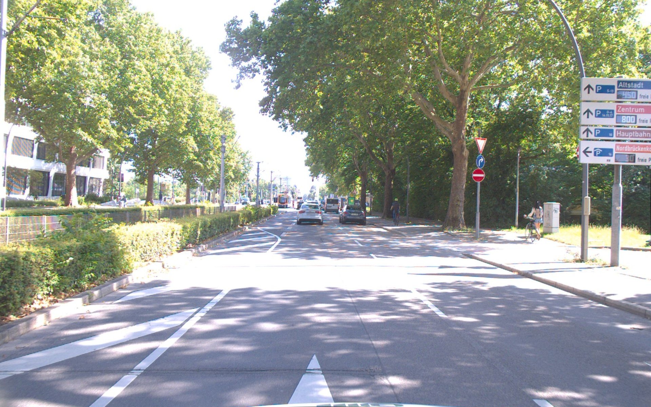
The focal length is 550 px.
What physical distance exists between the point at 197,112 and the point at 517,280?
6673cm

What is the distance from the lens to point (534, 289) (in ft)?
35.4

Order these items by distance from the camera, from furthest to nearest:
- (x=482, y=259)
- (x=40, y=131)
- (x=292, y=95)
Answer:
(x=40, y=131) > (x=292, y=95) > (x=482, y=259)

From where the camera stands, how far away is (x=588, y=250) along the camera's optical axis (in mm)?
19221

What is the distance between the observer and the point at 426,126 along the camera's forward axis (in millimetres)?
39193

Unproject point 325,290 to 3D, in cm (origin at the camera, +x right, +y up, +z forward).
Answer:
(-9, -152, 969)

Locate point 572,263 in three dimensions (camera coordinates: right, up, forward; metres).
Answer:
(6.61, -1.64, 14.95)

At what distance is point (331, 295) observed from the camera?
911 cm

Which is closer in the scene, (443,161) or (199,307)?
(199,307)

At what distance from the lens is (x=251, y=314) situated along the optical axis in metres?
7.58

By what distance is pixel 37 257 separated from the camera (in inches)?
286

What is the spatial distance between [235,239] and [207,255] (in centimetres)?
672

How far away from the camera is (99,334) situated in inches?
252

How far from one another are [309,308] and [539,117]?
27341mm

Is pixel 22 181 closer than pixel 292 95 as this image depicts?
No

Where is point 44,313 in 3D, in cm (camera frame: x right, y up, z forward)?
(-371, -140, 709)

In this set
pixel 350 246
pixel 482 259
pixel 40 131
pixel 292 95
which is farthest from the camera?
pixel 40 131

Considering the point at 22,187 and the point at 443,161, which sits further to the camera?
the point at 22,187

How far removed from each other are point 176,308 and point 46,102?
42976mm

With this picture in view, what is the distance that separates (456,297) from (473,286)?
1.53 metres

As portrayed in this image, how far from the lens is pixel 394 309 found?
8.06 metres

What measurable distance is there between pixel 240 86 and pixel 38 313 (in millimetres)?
25459

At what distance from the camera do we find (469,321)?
292 inches
